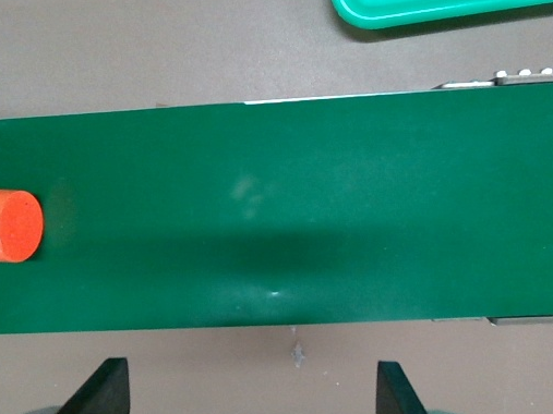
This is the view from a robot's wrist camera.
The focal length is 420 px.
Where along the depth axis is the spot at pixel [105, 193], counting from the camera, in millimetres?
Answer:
281 millimetres
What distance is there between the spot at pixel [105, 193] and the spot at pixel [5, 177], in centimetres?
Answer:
6.8 centimetres
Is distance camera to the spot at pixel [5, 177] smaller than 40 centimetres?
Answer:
yes
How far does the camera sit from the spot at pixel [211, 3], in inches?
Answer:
13.0 inches
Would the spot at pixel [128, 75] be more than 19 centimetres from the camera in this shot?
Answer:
yes
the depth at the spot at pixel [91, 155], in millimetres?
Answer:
278 millimetres
